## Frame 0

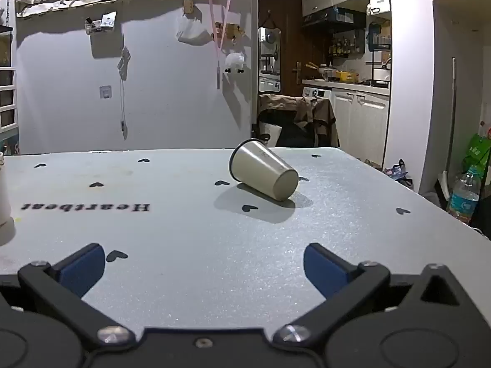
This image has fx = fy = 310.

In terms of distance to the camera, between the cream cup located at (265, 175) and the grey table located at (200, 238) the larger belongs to the cream cup.
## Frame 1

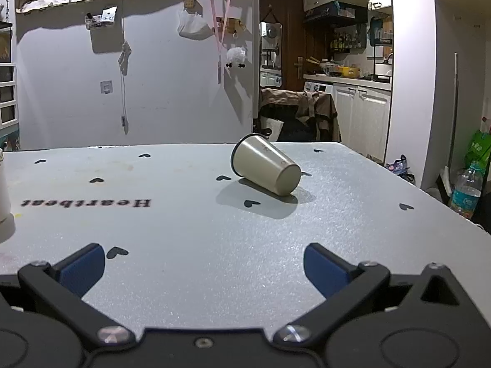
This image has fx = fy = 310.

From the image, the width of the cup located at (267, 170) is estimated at 2.7 inches.
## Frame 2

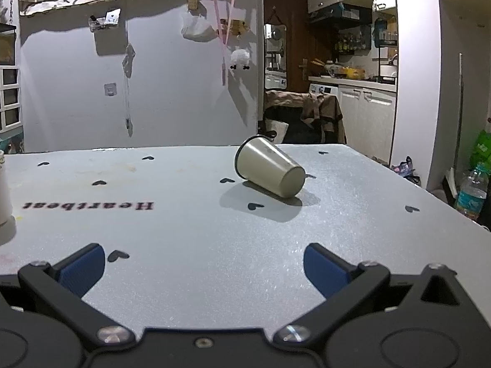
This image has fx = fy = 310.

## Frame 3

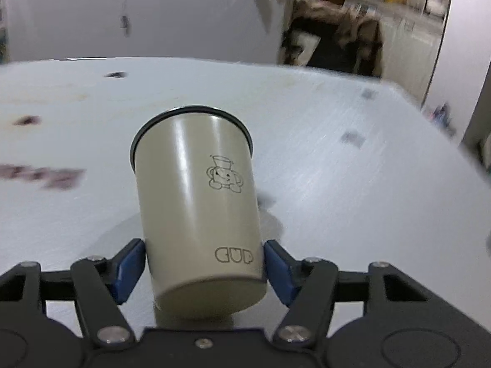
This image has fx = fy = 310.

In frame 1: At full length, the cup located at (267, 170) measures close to 5.0 inches.
